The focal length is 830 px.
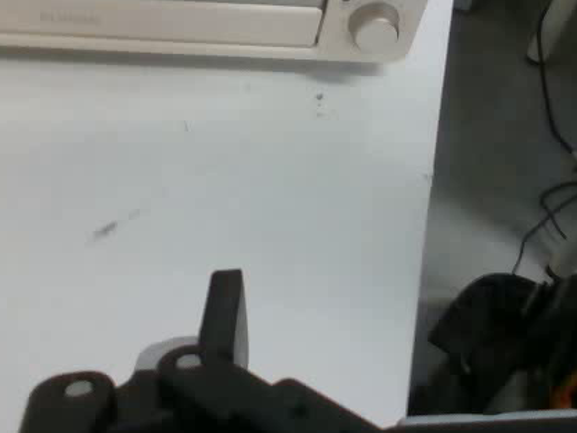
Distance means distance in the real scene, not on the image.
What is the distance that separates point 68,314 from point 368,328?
8.43 inches

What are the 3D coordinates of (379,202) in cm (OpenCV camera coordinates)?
(7.3, -1.1, 66.3)

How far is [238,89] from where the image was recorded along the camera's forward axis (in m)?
0.690

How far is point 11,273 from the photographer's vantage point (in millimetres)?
597

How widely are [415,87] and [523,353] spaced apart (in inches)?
17.86

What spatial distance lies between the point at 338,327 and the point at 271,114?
0.186 metres

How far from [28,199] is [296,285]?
20.8cm

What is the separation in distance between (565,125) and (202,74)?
1.021 m

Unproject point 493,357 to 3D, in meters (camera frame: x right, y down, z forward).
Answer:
(0.257, 0.177, 1.060)

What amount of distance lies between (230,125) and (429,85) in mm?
179

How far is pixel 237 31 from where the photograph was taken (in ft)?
2.144

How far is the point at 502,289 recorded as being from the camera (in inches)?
44.28

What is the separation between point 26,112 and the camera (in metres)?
0.654

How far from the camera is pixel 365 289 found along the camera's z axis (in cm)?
62.9

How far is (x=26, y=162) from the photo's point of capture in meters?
0.636

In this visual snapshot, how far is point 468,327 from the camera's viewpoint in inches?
43.21

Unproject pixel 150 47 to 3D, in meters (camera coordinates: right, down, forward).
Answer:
(-0.110, -0.134, 0.661)

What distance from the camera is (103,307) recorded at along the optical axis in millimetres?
595
